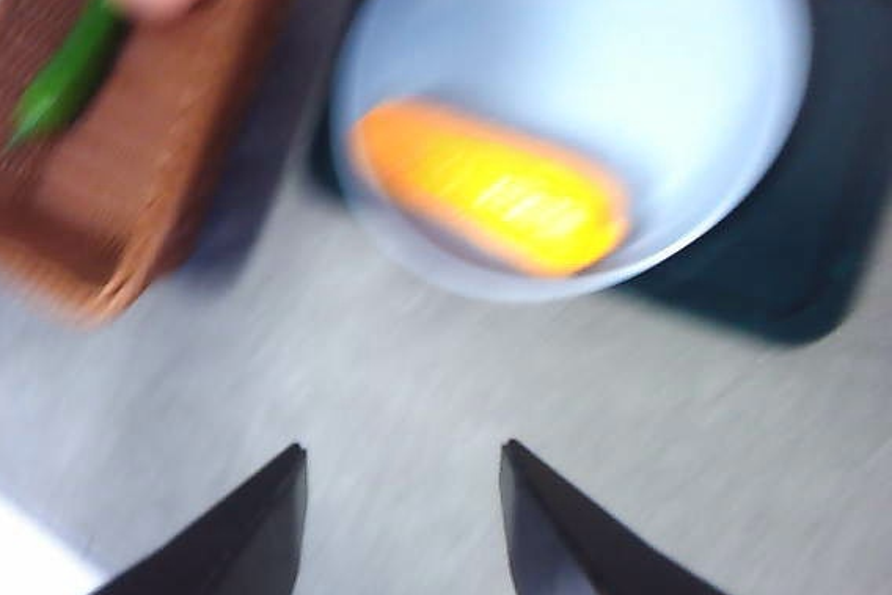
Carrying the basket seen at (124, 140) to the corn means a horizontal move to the right in the frame.
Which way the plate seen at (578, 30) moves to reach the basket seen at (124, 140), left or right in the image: left.
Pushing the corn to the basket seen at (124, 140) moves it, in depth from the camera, farther
